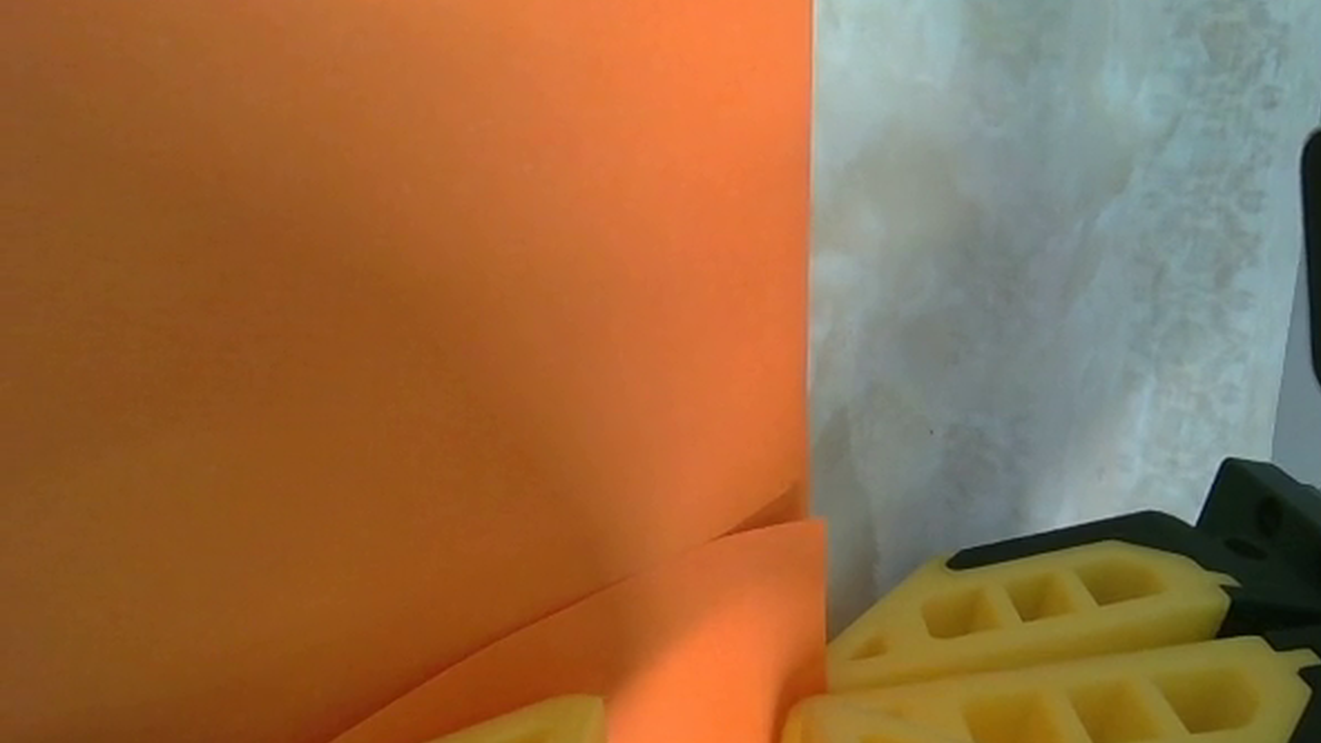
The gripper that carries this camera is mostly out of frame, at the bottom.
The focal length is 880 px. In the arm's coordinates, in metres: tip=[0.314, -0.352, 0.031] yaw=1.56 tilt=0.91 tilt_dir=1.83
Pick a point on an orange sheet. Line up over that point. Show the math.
Orange sheet: pixel (402, 184)
Going straight down, the gripper lands at: (634, 707)
Gap right in the image ≈ -0.024 m
Gap up in the image ≈ 0.058 m
Image right, in the arm's axes = (cos(yaw), sin(yaw)) = (cos(1.56), sin(1.56)) = (0.011, 1.000)
Image up, in the arm's axes = (-sin(yaw), cos(yaw)) = (-1.000, 0.011)
Move = gap right * image right + gap up * image up = -0.024 * (0.011, 1.000) + 0.058 * (-1.000, 0.011) = (-0.058, -0.023) m
Target = tip + move = (0.314, -0.352) + (-0.058, -0.023) = (0.256, -0.375) m
Distance to move = sqrt((-0.058)^2 + (-0.023)^2) = 0.062 m
Lined up before moving (within 0.02 m)? 0.062 >= 0.02, so no
